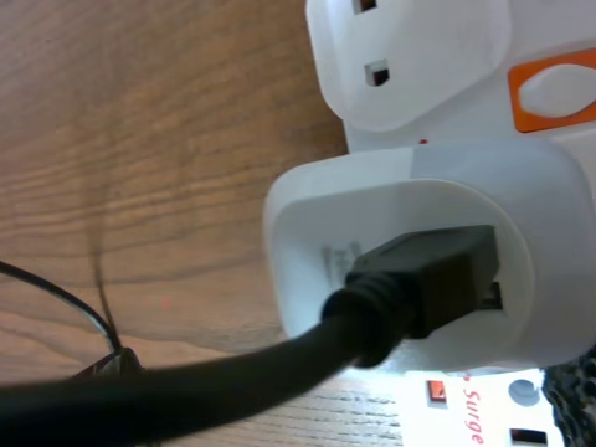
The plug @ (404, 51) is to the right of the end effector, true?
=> Yes.
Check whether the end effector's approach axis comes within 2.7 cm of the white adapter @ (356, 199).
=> No.
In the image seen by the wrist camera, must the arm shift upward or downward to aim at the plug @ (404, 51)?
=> Up.
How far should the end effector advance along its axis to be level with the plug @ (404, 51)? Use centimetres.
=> 3.3 cm.
